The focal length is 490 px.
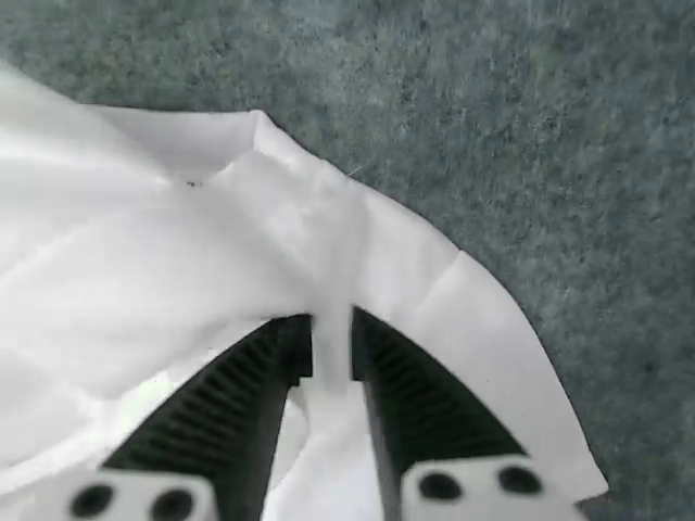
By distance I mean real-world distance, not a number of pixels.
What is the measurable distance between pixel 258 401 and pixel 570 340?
0.110 meters

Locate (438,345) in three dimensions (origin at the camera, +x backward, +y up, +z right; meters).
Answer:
(-0.150, -0.028, 0.029)

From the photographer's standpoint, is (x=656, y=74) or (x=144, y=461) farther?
(x=656, y=74)

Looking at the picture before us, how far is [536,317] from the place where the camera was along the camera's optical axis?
16.0 centimetres

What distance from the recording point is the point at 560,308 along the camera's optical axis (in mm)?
159

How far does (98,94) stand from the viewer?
15.5 centimetres

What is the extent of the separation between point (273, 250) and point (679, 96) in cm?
12.6

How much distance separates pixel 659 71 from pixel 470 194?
0.205ft

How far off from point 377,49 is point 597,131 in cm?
7.0

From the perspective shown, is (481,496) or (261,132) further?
(261,132)

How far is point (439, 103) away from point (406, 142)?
0.015 metres

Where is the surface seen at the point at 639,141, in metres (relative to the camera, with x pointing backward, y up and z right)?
(-0.146, 0.033, 0.088)

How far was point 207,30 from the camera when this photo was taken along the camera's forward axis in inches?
5.84

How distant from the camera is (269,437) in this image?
0.103m

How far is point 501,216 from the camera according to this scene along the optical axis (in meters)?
0.154

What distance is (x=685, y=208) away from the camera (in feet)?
0.490

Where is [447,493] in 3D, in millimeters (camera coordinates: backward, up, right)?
(-74, -36, 16)

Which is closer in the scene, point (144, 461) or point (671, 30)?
point (144, 461)

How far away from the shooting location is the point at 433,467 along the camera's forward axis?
0.080m

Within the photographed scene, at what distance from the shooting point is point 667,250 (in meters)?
0.153

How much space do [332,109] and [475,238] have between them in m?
0.060
